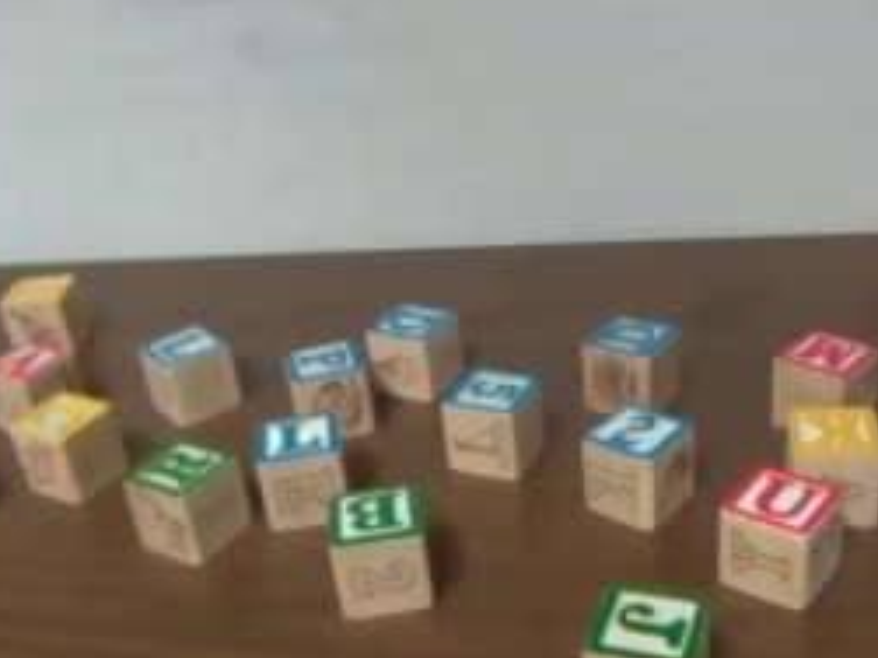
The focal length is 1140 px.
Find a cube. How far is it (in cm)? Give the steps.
Pixel: (774, 530)
Opposite edges: (762, 596), (796, 478)
Span in pixels = √((796 − 762)² + (596 − 478)²) = 123 px
True span ≈ 3.9 cm
Distance = focal length × true span / span in pixels = 1140 × 3.9 / 123 = 36.1 cm
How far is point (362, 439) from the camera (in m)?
0.469
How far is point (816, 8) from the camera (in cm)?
54.5
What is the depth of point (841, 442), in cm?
38.3
